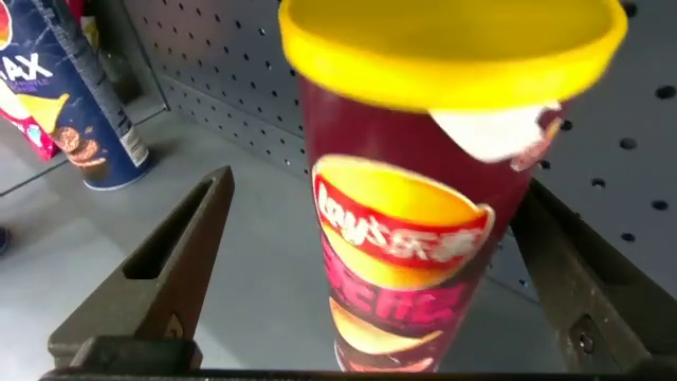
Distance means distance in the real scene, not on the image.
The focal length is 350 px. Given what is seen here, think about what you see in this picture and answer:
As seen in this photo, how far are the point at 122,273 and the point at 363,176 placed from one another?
5.8cm

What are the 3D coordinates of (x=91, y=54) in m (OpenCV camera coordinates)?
(-0.192, -0.107, 0.268)

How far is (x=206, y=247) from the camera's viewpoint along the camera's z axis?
0.332 ft

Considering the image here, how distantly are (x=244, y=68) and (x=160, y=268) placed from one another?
26.4cm

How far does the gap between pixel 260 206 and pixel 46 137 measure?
0.250 metres

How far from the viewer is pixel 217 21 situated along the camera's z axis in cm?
29.4

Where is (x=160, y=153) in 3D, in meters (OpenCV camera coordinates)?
(-0.191, -0.041, 0.372)

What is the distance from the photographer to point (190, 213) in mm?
99

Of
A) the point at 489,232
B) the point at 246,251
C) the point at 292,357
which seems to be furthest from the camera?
the point at 246,251

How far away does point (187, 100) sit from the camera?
395 millimetres

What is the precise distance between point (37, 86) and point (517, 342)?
0.380 meters

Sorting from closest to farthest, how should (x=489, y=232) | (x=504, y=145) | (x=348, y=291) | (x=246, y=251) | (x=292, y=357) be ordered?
(x=504, y=145) → (x=489, y=232) → (x=348, y=291) → (x=292, y=357) → (x=246, y=251)

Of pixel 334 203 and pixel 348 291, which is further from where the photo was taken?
pixel 348 291

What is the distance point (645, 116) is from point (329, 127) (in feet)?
0.530

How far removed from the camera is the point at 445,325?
0.387ft

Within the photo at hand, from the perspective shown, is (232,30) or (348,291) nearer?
(348,291)

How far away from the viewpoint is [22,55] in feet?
0.774

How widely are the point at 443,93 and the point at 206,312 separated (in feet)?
0.795

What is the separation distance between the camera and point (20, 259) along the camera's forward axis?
28.0 centimetres

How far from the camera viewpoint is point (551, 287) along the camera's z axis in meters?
0.092

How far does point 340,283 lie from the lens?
0.115 meters

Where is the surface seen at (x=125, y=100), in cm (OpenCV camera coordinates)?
(-27.2, -11.7, 44.0)

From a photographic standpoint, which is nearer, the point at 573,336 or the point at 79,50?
the point at 573,336
